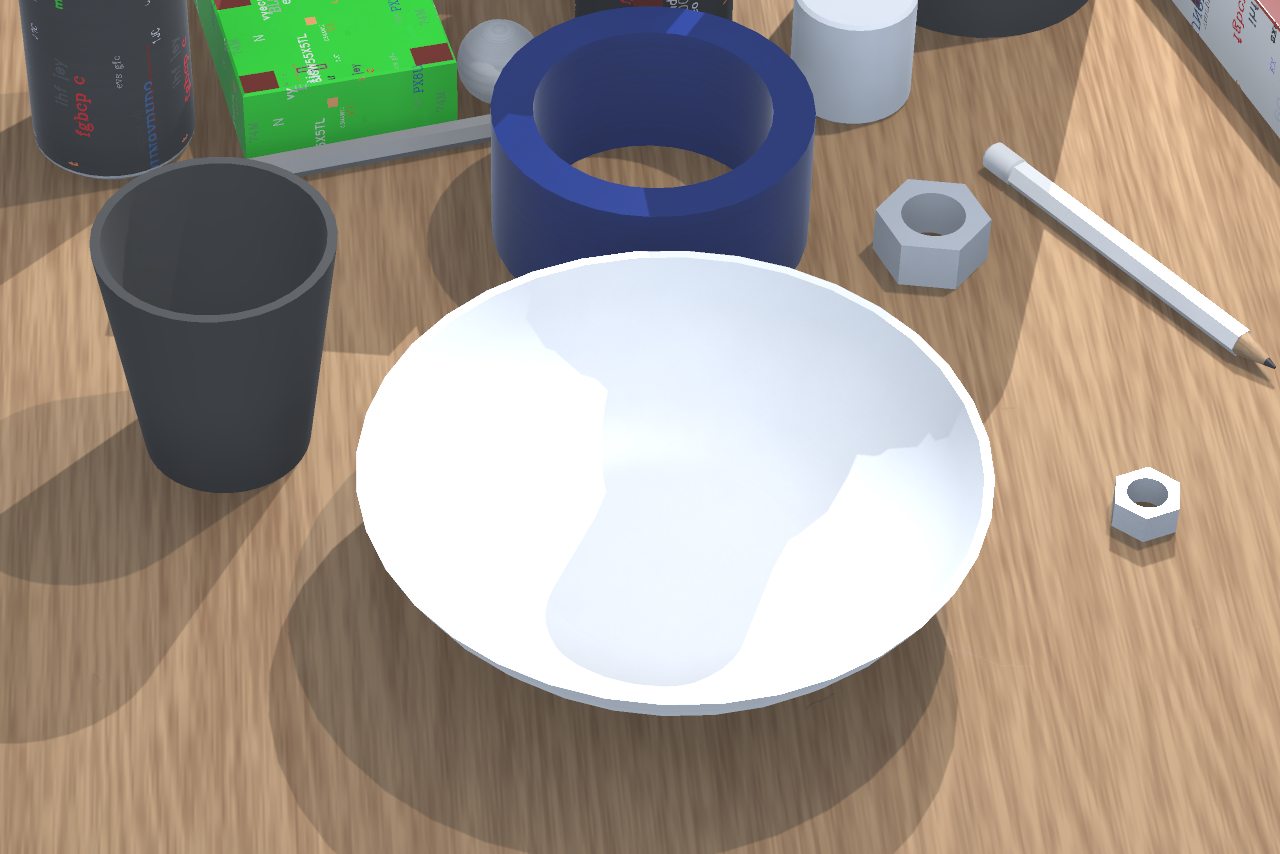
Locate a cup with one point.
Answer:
[219, 260]

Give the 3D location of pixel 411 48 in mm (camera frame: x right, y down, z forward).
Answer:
(-75, -124, 1318)

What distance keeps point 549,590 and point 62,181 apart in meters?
0.244

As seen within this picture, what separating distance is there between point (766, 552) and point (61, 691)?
211 millimetres

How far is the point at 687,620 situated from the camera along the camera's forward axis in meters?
1.177

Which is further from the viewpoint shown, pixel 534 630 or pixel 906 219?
pixel 906 219

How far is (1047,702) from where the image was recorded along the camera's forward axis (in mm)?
1163

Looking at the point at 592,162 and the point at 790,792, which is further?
the point at 592,162

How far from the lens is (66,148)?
1.306 meters

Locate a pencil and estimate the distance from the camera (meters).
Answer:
[1124,254], 1.288 meters

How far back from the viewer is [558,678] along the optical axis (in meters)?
1.107

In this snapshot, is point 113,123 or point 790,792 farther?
point 113,123

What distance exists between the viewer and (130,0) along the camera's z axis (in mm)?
1263

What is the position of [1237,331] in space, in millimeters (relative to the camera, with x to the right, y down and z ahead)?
(187, -30, 1262)

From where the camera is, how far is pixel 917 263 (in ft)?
4.201

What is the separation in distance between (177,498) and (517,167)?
5.85 inches

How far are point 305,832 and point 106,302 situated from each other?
169 mm

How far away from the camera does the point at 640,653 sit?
3.831 feet

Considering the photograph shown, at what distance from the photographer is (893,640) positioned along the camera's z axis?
1.119 m
